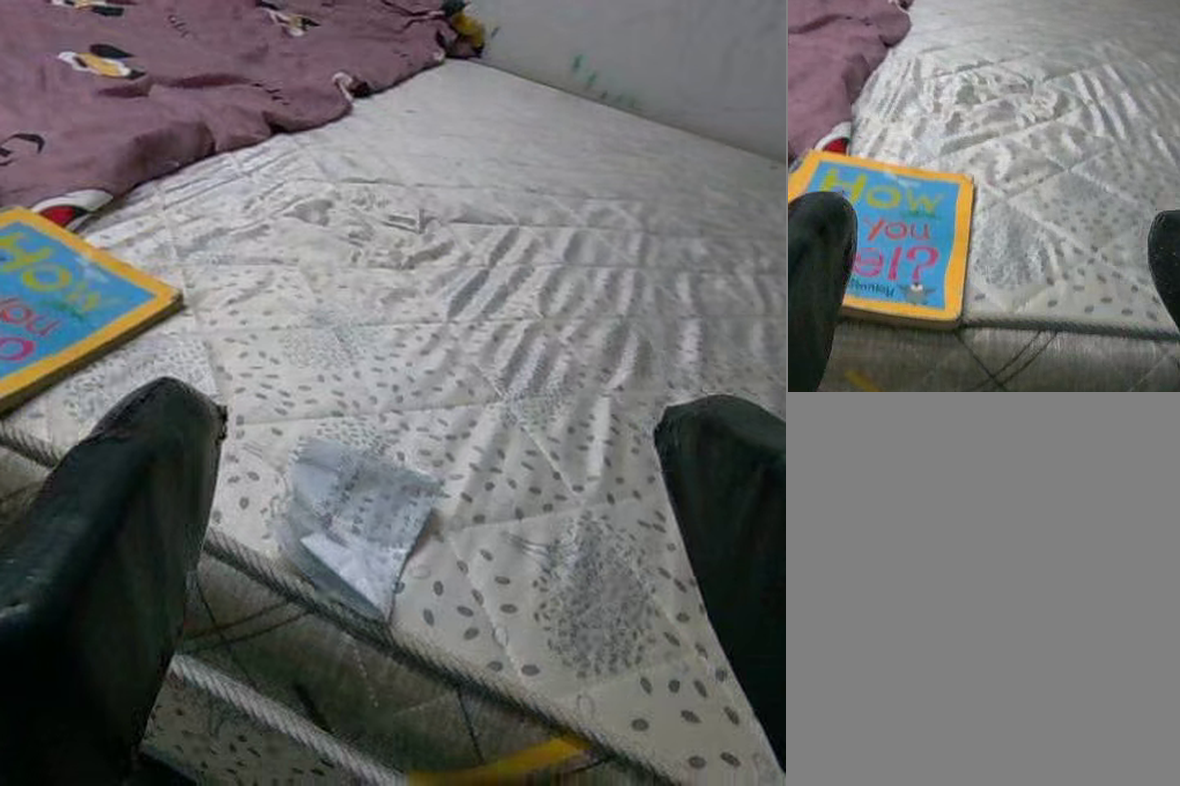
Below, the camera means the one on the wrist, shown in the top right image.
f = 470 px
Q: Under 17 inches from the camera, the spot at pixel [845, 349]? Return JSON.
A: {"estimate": true}
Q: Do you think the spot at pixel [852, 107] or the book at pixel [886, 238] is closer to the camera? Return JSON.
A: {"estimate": "book at pixel [886, 238]"}
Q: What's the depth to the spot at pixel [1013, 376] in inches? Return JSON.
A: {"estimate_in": 12.7}
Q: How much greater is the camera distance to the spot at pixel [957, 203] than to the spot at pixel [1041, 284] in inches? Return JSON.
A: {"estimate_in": 2.4}
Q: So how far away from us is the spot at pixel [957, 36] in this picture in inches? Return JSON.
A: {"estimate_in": 33.7}
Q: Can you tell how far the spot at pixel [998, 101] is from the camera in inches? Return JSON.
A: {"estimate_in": 25.1}
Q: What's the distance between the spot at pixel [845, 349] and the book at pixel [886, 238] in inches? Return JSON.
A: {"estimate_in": 3.5}
